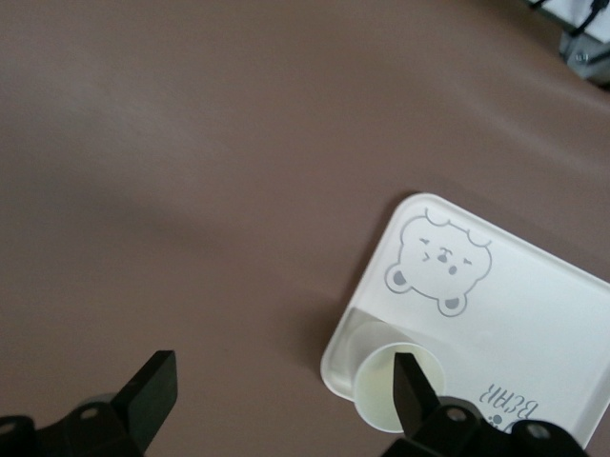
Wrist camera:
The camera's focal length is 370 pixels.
Robot, how far are your fingertips from the white cup seen at <374, 343> (millimetres)? Digits only. 158
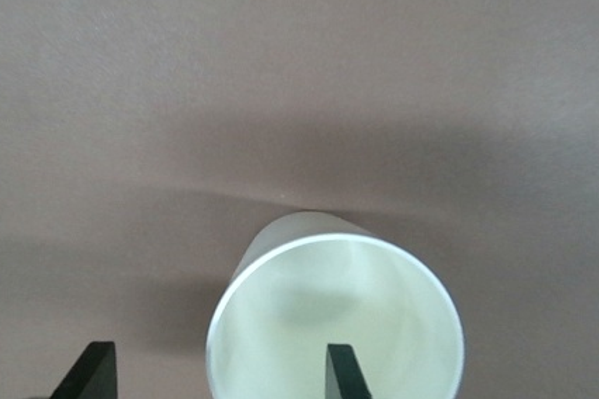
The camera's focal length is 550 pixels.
Robot, how far are your fingertips from the white cup seen at <315, 281> (millimetres)? Digits only. 89
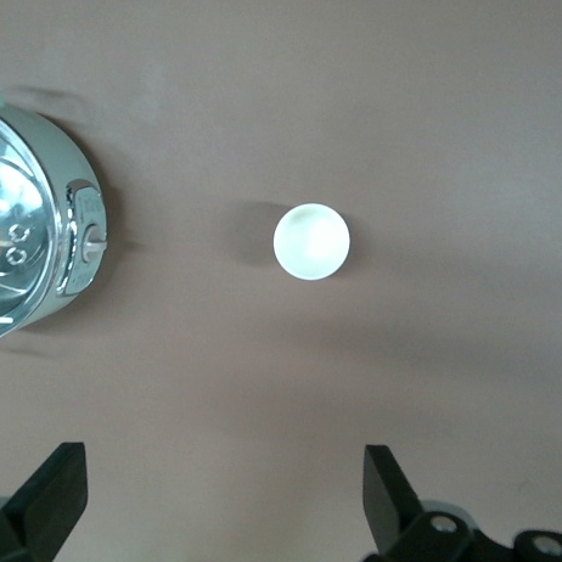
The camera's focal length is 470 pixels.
Robot, how far are your fingertips from the white cup seen at <312, 243> (millimetres)? Digits only. 359
